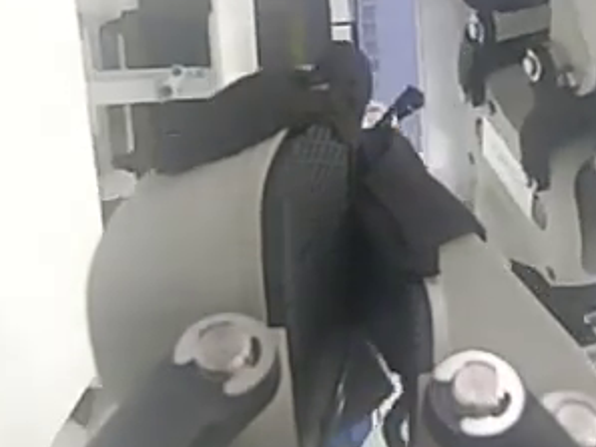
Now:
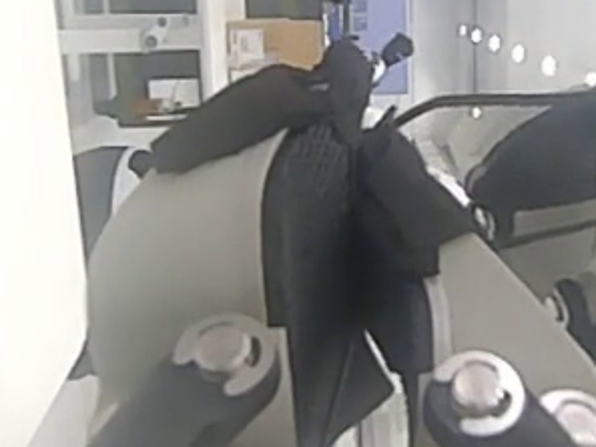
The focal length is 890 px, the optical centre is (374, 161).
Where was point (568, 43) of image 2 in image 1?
hidden
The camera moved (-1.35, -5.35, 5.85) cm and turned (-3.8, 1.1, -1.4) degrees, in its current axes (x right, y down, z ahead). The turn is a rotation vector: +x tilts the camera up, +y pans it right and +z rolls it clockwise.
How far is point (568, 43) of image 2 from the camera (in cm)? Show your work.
Same point in image 1: hidden, so can't triangulate
Estimated depth ≈ 693.5 cm
